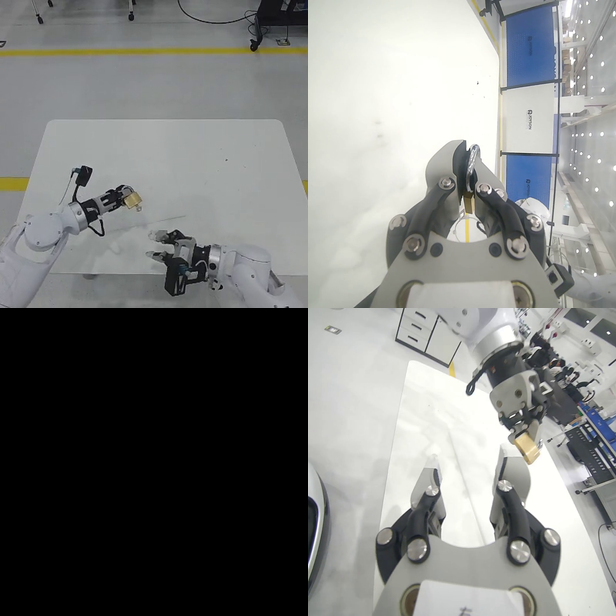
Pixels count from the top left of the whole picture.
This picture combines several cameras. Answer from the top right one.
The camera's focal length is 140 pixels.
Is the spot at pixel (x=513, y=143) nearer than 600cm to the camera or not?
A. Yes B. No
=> A
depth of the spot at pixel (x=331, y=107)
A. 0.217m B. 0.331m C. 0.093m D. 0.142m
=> D
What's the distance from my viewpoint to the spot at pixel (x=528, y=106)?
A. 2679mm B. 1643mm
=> A
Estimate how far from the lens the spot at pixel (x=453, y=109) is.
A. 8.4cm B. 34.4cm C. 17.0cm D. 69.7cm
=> B
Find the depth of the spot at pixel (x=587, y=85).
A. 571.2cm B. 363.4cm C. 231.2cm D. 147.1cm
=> A
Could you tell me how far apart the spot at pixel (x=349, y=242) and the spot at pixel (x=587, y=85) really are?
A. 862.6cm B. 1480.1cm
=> A
